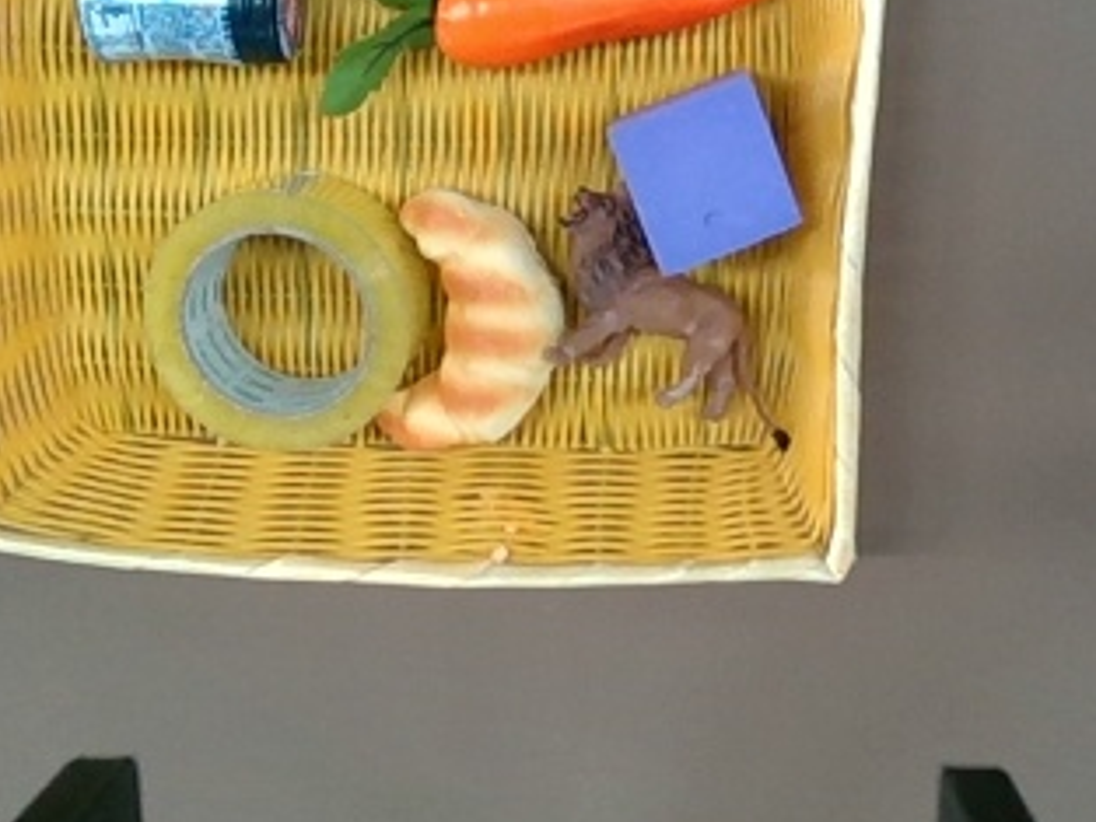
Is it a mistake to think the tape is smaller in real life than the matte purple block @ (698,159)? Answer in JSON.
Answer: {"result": "yes"}
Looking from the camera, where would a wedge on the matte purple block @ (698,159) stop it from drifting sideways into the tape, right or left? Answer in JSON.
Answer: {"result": "left"}
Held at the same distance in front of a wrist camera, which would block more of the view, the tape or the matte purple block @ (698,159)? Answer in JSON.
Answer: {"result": "the tape"}
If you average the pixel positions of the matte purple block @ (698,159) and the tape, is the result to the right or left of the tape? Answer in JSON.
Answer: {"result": "right"}
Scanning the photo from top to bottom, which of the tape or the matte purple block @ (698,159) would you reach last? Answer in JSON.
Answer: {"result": "the tape"}
